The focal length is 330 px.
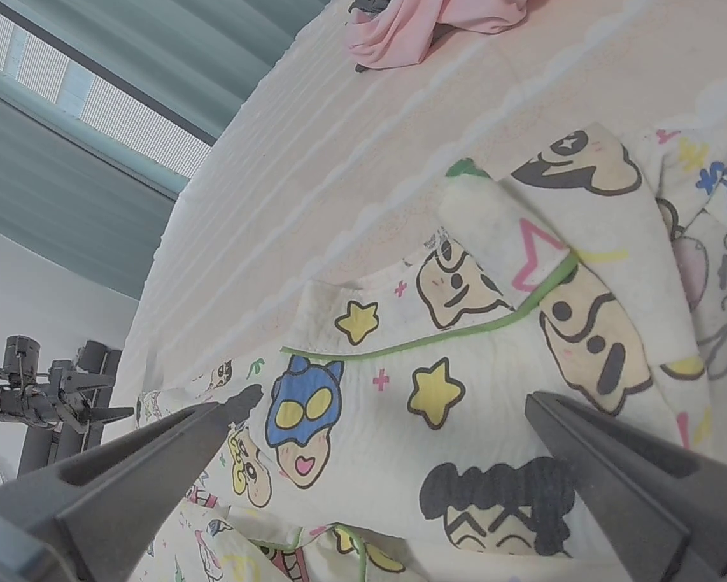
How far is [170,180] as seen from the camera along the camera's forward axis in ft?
5.41

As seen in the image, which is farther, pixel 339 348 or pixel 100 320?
pixel 100 320

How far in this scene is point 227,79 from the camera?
4.202 feet

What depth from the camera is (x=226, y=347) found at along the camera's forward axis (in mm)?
283

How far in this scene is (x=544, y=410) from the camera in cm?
8.0

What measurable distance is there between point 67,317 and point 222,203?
242.8 centimetres

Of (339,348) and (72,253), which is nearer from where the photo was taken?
(339,348)

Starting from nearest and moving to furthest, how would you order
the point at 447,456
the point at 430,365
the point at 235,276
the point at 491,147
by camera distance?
the point at 447,456 → the point at 430,365 → the point at 491,147 → the point at 235,276

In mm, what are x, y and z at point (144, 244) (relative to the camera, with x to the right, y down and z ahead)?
(-1471, -269, 1952)

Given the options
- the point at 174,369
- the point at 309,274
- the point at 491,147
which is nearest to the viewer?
the point at 491,147

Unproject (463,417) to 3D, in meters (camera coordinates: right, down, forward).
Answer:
(0.032, 0.041, 0.103)

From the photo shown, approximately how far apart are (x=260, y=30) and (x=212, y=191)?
101.1 cm

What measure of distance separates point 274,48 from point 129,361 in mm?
1361

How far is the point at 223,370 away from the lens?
0.856ft

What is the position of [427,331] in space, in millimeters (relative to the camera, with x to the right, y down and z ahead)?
(25, 16, 127)

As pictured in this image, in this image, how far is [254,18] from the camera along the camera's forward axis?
108.2 cm

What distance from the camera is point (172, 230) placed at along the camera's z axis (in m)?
1.03

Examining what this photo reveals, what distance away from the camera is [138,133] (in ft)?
4.75

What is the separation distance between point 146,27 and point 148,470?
178.6cm

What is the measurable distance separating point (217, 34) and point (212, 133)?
0.52 meters

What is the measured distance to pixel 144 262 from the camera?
6.798 ft

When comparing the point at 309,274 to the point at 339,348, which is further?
the point at 309,274

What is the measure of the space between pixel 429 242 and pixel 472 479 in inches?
3.89
